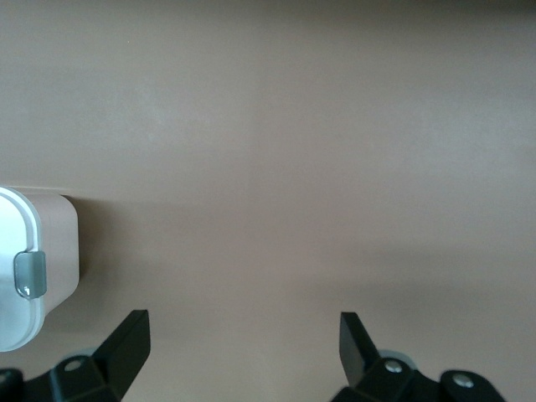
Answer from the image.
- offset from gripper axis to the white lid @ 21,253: 31.2 centimetres to the left / 3.7 centimetres down
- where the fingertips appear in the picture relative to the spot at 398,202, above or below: below
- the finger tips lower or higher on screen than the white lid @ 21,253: lower
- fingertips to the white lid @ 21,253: 40.6 centimetres
